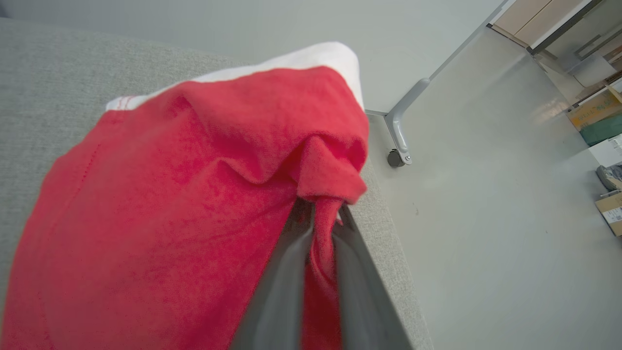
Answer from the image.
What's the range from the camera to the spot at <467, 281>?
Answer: 732 mm
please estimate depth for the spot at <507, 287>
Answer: 788 mm
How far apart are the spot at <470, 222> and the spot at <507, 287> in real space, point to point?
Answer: 246 mm
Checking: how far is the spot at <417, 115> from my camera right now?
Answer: 1125 mm
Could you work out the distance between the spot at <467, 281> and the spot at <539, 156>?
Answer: 1339 mm
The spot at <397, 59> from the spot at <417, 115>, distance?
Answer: 569 mm
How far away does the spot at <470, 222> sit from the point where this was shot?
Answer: 935 mm
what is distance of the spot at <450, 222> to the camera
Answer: 847 mm
